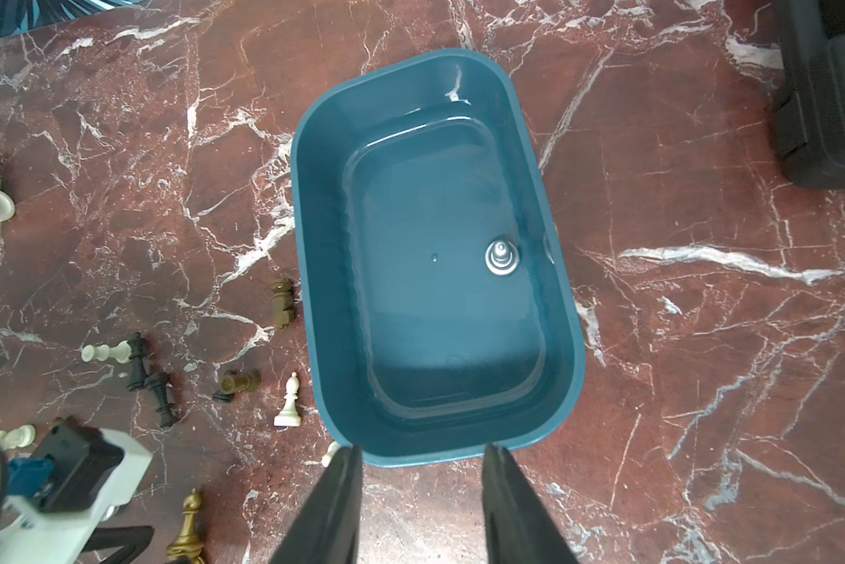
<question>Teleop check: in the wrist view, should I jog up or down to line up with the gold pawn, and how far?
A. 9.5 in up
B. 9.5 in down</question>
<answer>B</answer>
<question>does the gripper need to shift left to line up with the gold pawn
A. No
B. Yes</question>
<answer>B</answer>
